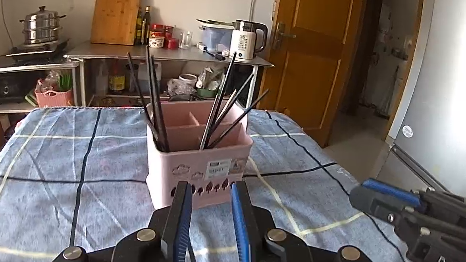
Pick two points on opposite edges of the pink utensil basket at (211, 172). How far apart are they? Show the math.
Physical span ≈ 17.2 cm
Edge pixels: (198, 207), (200, 101)
Apparent span = √((200 − 198)² + (207 − 101)²) = 106 px
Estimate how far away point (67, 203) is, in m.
0.319
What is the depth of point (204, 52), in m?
1.500
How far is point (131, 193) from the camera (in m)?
0.371
